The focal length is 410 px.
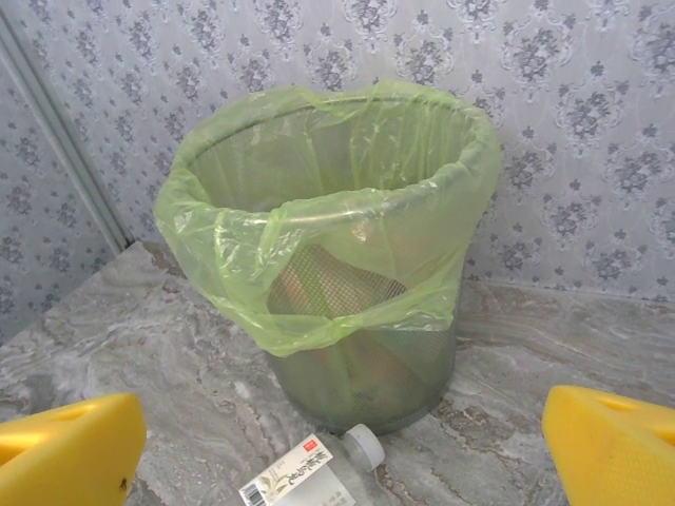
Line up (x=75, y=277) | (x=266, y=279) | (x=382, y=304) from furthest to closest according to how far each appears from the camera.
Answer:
(x=75, y=277), (x=382, y=304), (x=266, y=279)

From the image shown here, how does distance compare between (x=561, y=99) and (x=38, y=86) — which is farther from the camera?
(x=38, y=86)

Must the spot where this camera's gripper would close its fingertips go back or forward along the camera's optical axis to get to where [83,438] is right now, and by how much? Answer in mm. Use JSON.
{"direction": "back", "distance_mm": 19}

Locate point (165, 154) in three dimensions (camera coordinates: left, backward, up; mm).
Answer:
(299, -705, 171)

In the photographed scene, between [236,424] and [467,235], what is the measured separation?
0.333m

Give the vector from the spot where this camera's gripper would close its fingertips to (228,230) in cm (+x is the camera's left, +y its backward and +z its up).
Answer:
(6.9, -16.1, 5.0)

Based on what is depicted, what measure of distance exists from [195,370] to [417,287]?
0.369 m

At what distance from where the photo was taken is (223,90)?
1.924 ft

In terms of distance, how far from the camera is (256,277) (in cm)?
24.1

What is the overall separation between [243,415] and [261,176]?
0.272m

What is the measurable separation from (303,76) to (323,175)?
147mm

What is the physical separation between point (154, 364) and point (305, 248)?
42.0 centimetres

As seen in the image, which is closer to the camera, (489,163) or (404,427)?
(489,163)

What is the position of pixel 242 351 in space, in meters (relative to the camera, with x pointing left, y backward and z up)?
(0.130, -0.551, -0.131)

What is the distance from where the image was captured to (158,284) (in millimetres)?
711

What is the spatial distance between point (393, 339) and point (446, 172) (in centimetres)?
15.5

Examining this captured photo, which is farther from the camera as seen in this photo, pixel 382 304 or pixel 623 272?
pixel 623 272

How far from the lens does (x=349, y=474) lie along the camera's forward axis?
1.297 feet

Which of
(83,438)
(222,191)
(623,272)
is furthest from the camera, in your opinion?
(623,272)

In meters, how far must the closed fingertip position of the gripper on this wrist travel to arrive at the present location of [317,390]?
0.312

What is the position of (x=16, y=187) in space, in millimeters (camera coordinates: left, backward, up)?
(553, -699, 114)

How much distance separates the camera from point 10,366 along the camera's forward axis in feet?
1.970

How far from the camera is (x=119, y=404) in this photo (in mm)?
86

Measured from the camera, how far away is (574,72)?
419 mm

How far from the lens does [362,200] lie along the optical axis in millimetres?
244

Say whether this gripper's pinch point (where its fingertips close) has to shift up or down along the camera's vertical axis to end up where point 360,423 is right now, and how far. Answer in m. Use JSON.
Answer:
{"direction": "down", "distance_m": 0.134}

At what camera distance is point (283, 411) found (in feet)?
1.530
